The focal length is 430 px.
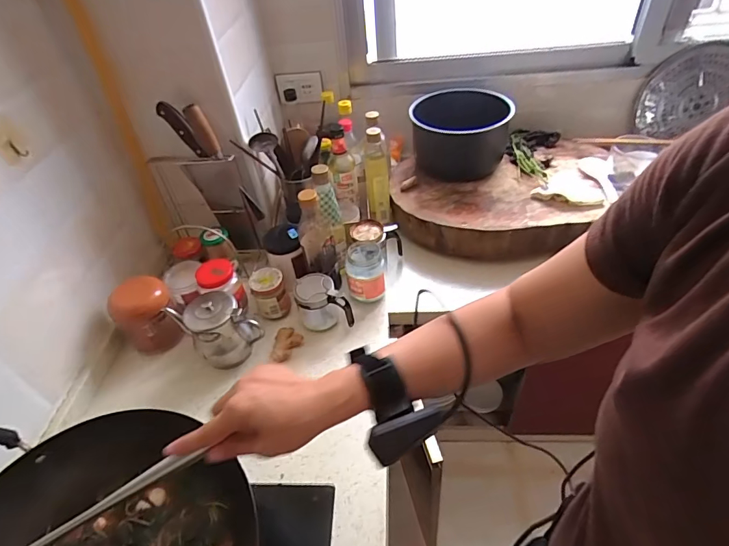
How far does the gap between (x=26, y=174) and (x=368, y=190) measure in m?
0.653

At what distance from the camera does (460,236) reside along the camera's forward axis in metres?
0.913

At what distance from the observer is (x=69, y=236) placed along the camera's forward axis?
2.677ft

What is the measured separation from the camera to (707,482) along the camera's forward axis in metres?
0.200

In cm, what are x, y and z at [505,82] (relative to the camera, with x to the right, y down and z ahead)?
(35.7, -48.2, 109.7)

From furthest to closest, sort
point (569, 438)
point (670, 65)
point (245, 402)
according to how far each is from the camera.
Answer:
1. point (569, 438)
2. point (670, 65)
3. point (245, 402)

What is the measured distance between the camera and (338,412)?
38.0cm

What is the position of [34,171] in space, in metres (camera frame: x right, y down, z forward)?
(-0.550, -0.169, 0.720)

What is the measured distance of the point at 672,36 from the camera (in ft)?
3.301

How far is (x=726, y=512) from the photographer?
190 millimetres

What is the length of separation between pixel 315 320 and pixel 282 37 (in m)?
0.705

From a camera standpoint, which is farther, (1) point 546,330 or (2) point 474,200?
(2) point 474,200

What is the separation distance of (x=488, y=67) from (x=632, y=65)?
0.338 metres

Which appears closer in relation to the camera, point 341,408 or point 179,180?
point 341,408

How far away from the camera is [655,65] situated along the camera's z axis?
104.5 cm

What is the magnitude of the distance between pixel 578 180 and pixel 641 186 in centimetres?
76.6

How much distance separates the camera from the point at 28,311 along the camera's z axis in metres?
0.785

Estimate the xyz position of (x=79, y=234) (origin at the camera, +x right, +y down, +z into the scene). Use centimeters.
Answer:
(-54.5, -7.4, 82.8)

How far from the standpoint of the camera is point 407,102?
1.159 metres

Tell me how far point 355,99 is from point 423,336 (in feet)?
2.962

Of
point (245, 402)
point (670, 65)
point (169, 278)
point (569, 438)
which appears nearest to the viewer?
point (245, 402)

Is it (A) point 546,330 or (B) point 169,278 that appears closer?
(A) point 546,330

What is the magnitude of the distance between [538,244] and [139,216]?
36.23 inches
